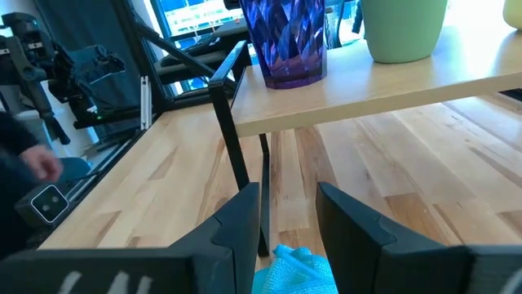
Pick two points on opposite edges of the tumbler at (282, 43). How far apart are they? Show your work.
Real size ≈ 6.2 cm
Endpoints: (253, 45), (323, 41)
Size in pixels = √((323 − 253)² + (45 − 41)²) = 70 px
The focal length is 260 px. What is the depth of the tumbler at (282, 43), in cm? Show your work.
Depth = focal length × real size / size in pixels = 260 × 6.2 / 70 = 23.0 cm
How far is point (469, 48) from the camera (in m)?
0.239
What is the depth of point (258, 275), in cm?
21.8
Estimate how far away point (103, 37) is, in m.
2.837
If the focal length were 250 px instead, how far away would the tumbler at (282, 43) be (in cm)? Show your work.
Depth = focal length × real size / size in pixels = 250 × 6.2 / 70 = 22.1 cm
